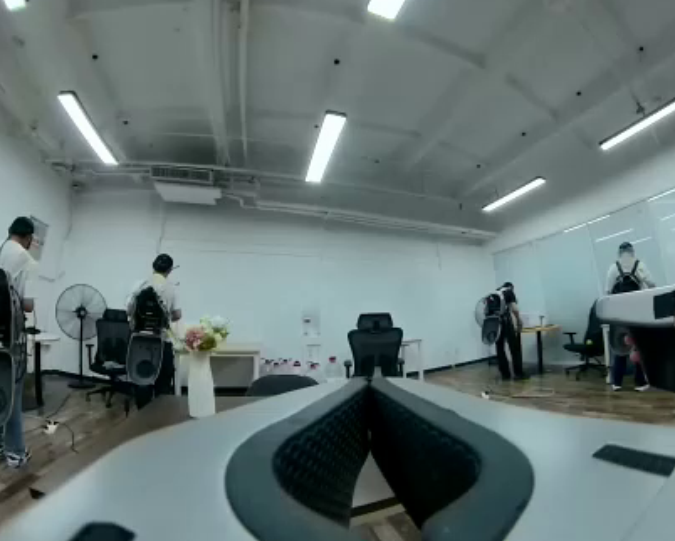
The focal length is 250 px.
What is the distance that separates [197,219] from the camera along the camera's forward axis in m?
3.665

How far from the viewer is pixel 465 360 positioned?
4321mm

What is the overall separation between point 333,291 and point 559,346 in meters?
3.910

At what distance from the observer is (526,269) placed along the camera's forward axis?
4062 mm

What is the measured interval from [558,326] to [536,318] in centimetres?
40.1

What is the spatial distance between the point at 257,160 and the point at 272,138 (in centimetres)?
56.1

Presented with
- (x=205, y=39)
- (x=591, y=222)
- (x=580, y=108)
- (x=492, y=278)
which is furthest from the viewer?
(x=492, y=278)

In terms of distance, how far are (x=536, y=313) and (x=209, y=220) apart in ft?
18.277

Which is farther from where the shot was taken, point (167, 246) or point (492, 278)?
point (492, 278)

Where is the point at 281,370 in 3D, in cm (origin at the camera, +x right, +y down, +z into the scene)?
(-75.5, 132.6, 326.0)

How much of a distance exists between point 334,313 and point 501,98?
382.1 cm

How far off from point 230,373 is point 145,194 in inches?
119.53

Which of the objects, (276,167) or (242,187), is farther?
(276,167)

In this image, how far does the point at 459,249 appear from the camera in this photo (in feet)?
15.990

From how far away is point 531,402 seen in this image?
83.56 inches

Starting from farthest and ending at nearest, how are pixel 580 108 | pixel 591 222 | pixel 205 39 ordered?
1. pixel 591 222
2. pixel 580 108
3. pixel 205 39

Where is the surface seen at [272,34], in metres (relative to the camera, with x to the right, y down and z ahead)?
(-0.650, -2.152, 1.778)

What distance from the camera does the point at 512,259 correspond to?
4.387m

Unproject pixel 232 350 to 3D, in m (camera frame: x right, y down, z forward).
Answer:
(-1.185, 0.901, 2.739)

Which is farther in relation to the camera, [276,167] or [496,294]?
[276,167]

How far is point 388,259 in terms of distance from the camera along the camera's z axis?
437.4cm

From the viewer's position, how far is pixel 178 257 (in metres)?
3.476

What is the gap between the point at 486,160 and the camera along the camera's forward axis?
3742mm
